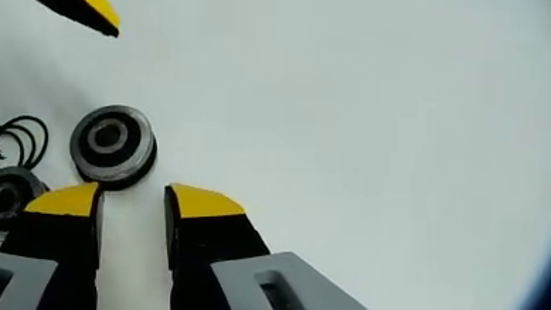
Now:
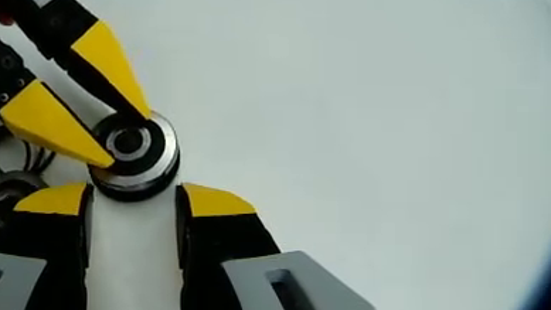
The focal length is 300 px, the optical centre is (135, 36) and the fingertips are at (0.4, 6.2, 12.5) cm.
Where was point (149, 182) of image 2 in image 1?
[125, 173]
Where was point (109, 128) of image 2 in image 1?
[91, 124]
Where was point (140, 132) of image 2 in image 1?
[118, 127]
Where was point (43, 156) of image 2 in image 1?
[35, 152]
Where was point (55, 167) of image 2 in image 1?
[45, 161]
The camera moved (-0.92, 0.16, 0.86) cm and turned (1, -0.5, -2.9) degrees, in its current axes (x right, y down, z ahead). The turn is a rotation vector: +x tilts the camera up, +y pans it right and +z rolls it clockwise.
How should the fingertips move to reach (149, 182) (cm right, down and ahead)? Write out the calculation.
Same point in image 1: (125, 173)
Lens distortion: too large to triangulate
Depth ≈ 11.6 cm
Right of the camera ≈ 0.6 cm
Down from the camera ≈ 6.2 cm
From the fingertips = (right, down, depth) - fingertips = (0.6, 6.2, 11.6) - (0.4, 6.2, 12.5) = (0.2, 0.0, -0.9) cm
Between the fingers? yes
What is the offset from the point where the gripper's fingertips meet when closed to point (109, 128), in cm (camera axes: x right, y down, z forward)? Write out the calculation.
Same point in image 1: (91, 124)
Lens distortion: too large to triangulate
Depth ≈ 13.6 cm
Right of the camera = (x - centre x) × depth / focal length = (109 - 135) × 13.6 / 300 = -1.2 cm
Down from the camera = (y - centre y) × depth / focal length = (128 - 36) × 13.6 / 300 = 4.2 cm
From the fingertips = (right, down, depth) - fingertips = (-1.2, 4.2, 13.6) - (0.4, 6.2, 12.5) = (-1.6, -2.0, 1.1) cm
Between the fingers? no
